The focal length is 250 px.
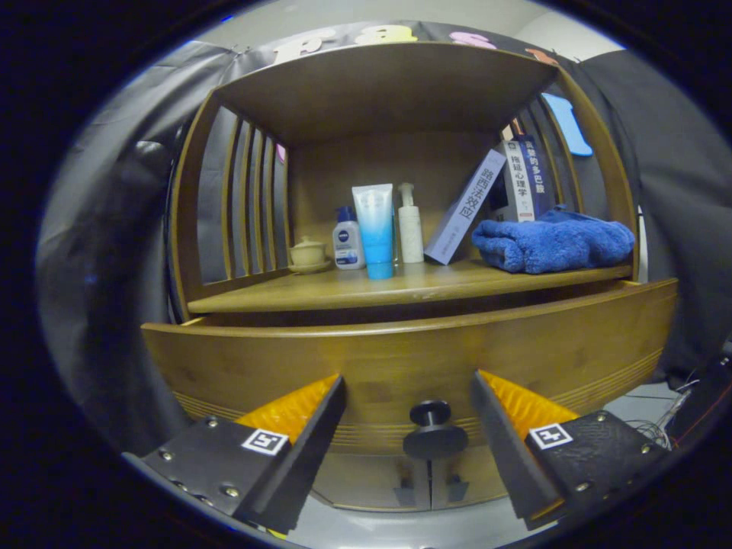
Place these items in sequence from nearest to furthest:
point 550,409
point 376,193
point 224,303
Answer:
1. point 550,409
2. point 224,303
3. point 376,193

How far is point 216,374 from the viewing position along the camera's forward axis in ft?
0.565

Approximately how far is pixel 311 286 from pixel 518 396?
26.1 cm

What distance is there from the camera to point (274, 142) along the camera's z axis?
0.462 metres

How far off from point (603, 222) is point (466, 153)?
0.421 metres

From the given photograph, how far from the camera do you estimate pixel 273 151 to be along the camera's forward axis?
46.0cm

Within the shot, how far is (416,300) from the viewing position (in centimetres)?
20.3

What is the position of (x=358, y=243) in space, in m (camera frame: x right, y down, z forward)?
(-0.015, -0.067, 0.471)

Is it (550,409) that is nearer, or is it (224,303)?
(550,409)

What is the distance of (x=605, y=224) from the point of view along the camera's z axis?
17.1 centimetres

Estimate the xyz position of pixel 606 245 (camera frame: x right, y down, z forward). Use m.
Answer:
(0.235, -0.039, 0.160)

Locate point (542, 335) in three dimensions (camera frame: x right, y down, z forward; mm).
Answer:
(117, 47, 132)

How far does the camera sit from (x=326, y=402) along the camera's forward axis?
10.9cm

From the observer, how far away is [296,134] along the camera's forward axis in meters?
0.480

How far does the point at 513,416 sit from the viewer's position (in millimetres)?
78

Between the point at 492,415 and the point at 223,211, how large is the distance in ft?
1.351

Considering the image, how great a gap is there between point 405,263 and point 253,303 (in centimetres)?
32.9

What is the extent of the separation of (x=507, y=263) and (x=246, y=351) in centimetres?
25.0

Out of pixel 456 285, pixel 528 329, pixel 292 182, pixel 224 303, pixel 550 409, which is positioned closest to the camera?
pixel 550 409

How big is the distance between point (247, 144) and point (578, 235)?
1.701ft

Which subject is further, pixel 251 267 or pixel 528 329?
pixel 251 267

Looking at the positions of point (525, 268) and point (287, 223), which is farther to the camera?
point (287, 223)

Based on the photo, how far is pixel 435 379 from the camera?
143mm
